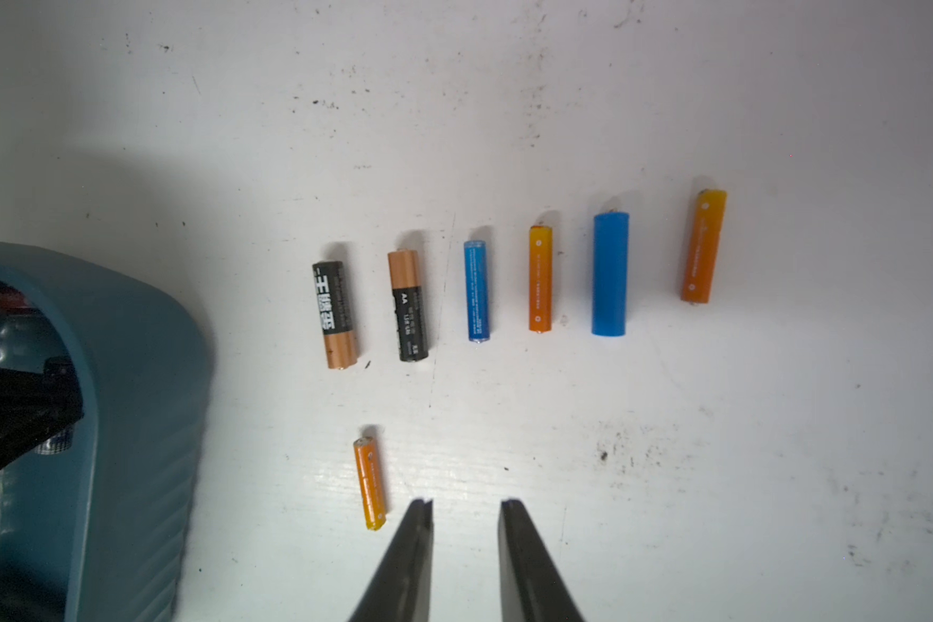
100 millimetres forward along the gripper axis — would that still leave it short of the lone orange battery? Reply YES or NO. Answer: NO
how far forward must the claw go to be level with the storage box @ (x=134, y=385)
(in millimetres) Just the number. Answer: 53
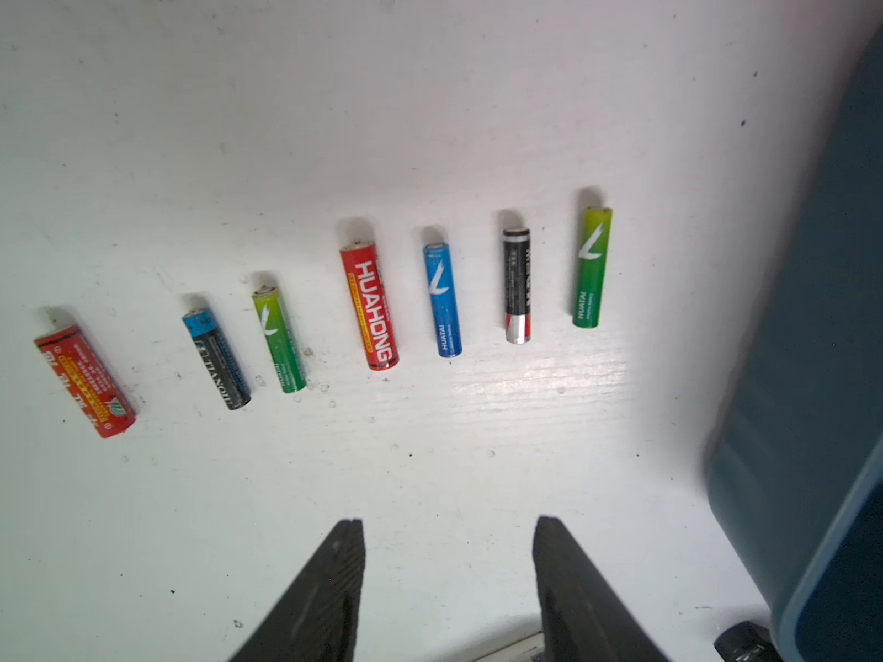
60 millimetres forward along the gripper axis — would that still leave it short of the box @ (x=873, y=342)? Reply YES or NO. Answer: NO
